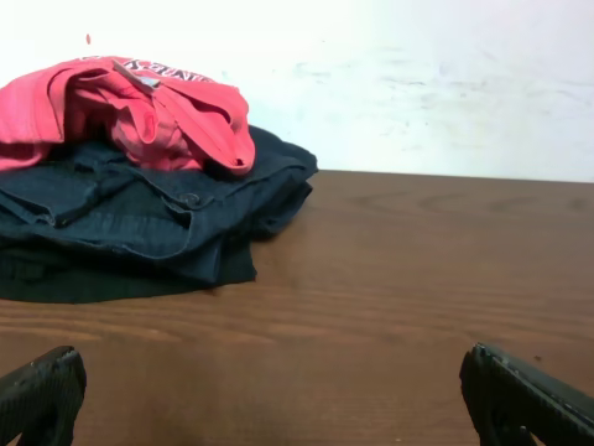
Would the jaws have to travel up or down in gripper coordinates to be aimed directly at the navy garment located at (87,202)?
down
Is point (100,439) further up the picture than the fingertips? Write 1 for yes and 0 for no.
0
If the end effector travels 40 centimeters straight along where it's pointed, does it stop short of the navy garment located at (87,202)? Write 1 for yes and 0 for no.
0
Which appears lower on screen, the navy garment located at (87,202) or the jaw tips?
the jaw tips
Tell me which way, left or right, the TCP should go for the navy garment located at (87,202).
left
